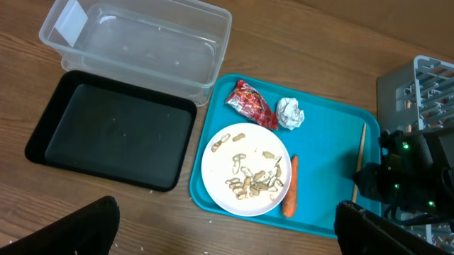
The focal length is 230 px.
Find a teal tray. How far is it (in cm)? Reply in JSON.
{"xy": [323, 142], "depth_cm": 53.2}
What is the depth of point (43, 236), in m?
0.06
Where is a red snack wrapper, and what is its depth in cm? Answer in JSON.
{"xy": [245, 99], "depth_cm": 50.9}
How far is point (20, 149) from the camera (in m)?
0.42
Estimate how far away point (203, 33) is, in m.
0.54
